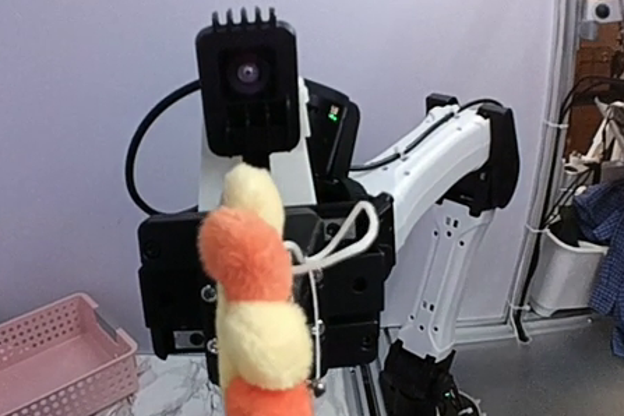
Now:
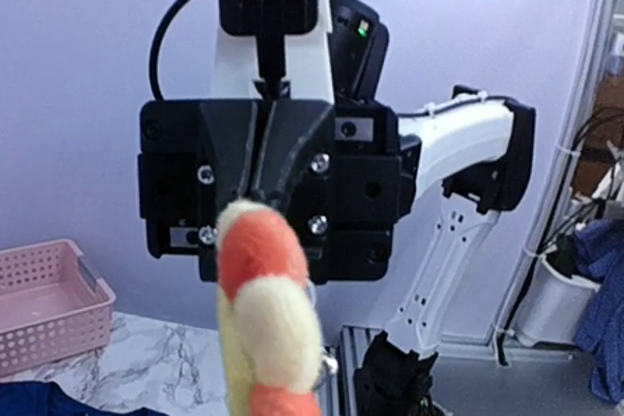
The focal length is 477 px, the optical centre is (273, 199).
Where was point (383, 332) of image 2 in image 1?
[398, 340]
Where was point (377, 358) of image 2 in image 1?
[396, 364]
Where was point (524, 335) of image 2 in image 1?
[540, 307]
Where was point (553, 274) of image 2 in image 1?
[559, 245]
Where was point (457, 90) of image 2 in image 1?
[429, 102]
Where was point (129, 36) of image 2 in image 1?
[101, 89]
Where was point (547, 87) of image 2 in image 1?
[525, 63]
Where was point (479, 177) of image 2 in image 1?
[467, 182]
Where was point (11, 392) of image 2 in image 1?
out of view
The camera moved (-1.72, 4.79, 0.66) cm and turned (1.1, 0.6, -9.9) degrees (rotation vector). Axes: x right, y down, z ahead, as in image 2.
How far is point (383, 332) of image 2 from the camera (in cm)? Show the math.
In image 1: (398, 340)
Lens distortion: too large to triangulate
Depth ~ 55.4 cm
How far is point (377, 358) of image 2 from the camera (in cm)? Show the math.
In image 1: (396, 364)
Lens distortion: too large to triangulate
Depth ~ 55.4 cm
